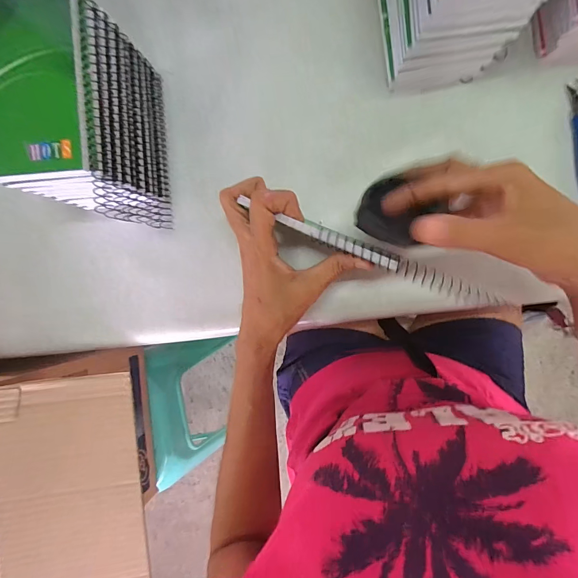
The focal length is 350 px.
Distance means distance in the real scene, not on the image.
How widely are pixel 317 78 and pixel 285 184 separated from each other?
0.105 m

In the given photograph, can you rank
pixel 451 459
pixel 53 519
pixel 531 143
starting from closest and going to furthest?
1. pixel 451 459
2. pixel 531 143
3. pixel 53 519

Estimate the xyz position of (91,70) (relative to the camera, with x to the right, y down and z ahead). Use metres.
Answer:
(-0.140, -0.156, 0.271)

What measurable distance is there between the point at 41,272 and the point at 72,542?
272mm

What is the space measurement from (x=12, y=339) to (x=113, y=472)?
0.178 m

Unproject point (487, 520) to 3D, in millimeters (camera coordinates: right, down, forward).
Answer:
(106, 123, 174)

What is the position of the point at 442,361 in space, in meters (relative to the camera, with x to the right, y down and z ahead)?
(0.202, 0.095, 0.444)

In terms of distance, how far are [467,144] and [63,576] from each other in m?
0.571

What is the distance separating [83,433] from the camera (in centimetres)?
35.4

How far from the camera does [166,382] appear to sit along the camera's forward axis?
0.651 m

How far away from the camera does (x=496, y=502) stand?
0.183 m

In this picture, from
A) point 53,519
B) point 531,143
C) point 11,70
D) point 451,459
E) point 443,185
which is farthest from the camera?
point 53,519

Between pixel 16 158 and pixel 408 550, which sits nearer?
pixel 408 550

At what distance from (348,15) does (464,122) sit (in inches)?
5.80

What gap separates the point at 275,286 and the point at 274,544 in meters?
0.174

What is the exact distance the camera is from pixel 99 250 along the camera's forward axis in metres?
0.370

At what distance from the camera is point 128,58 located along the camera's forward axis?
31.3 centimetres

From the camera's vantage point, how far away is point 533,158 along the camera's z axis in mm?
314

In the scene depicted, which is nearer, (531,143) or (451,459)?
(451,459)

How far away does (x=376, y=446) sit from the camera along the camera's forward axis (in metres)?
0.236

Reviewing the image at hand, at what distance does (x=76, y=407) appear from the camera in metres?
0.357

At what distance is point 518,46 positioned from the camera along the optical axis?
31.9 cm
